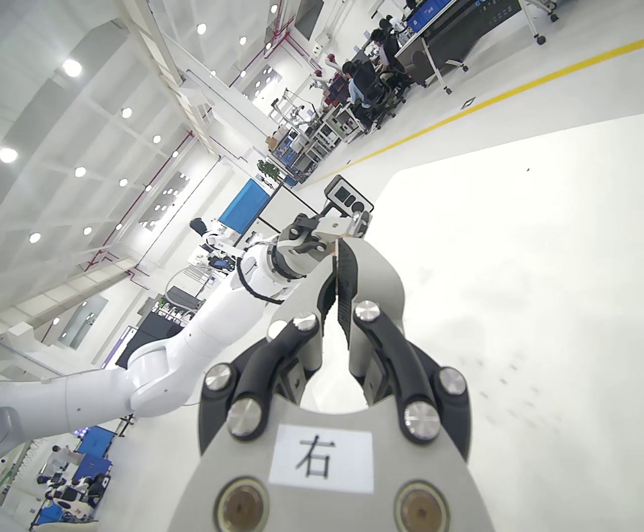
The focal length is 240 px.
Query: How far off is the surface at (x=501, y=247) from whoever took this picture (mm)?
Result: 313 millimetres
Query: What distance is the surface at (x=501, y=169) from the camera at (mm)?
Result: 387 millimetres
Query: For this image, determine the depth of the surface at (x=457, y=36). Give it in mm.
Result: 2241 millimetres
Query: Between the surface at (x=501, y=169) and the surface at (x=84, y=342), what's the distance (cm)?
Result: 771.7 centimetres
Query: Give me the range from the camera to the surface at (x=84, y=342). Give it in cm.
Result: 500.3 centimetres
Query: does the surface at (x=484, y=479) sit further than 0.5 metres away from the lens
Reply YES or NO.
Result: NO
